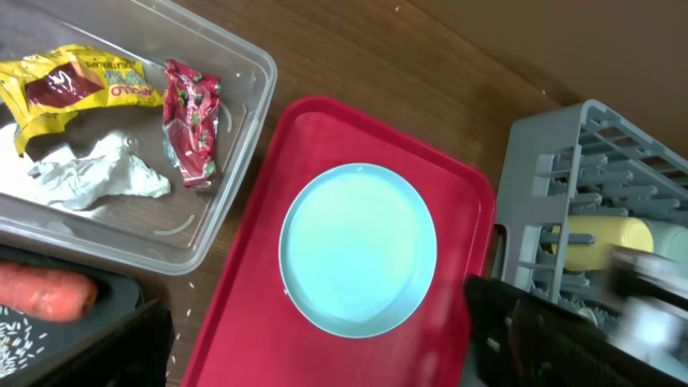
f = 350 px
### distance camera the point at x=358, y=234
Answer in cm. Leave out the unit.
39.4

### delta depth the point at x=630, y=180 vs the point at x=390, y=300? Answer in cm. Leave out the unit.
11.3

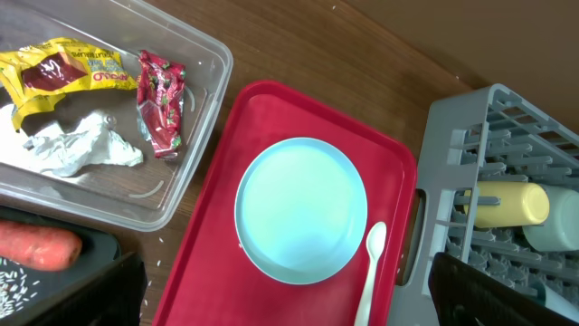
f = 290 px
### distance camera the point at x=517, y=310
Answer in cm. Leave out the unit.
6.0

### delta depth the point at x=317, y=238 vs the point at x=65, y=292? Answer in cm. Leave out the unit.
32.9

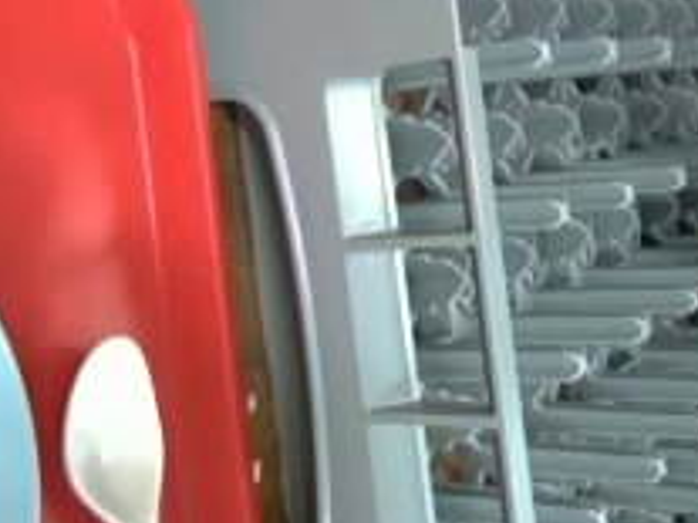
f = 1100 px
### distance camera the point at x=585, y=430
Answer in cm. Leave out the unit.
47.8

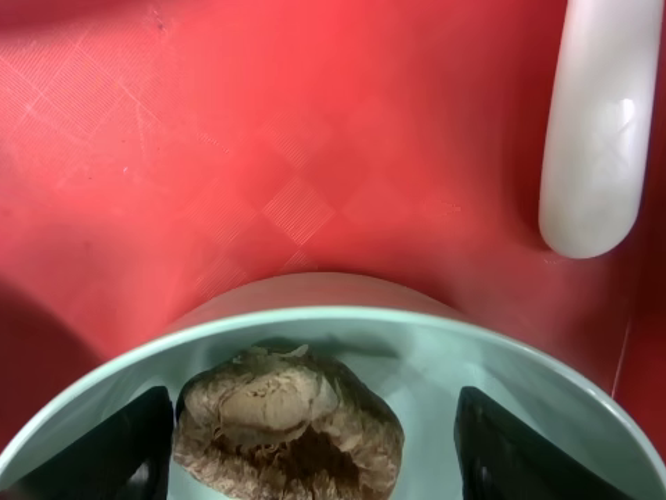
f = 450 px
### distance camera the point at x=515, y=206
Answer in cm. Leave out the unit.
10.3

